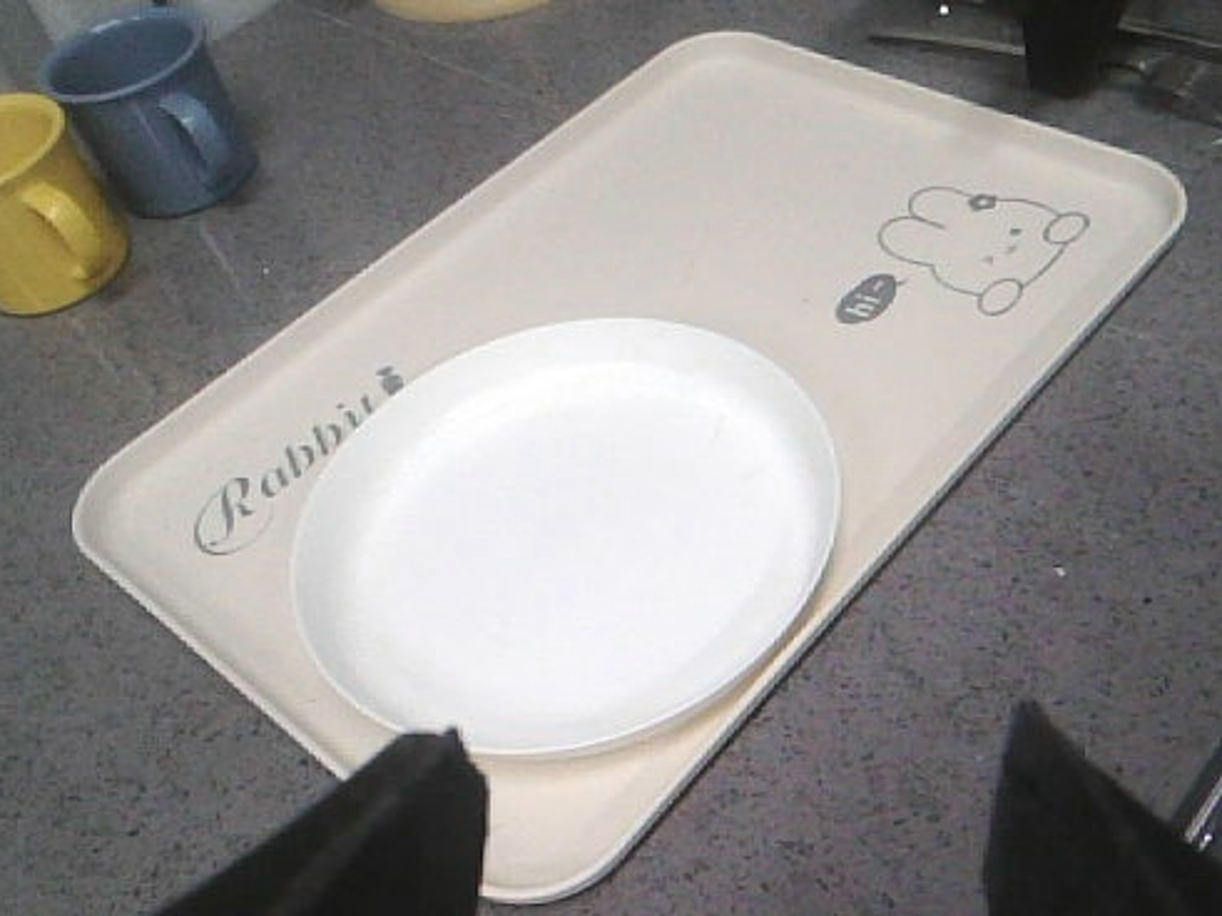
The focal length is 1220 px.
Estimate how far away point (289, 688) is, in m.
0.40
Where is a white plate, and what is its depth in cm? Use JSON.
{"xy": [576, 528], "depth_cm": 41.8}
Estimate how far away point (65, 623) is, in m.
0.43
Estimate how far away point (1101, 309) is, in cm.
44.5
